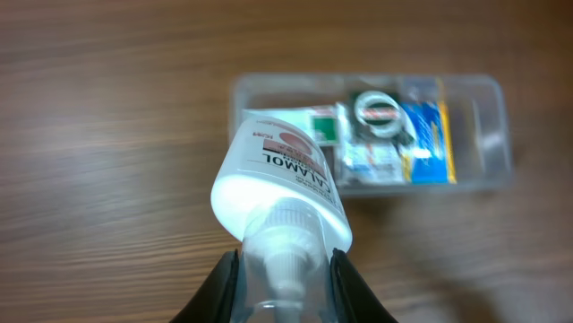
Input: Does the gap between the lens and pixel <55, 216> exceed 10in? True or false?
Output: True.
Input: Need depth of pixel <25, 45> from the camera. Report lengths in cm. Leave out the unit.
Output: 37.9
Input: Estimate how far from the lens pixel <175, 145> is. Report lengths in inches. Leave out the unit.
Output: 15.2
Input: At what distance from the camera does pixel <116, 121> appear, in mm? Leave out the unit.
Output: 380
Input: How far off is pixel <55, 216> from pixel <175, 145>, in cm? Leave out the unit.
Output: 16.7
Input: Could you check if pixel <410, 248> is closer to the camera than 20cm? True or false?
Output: False.
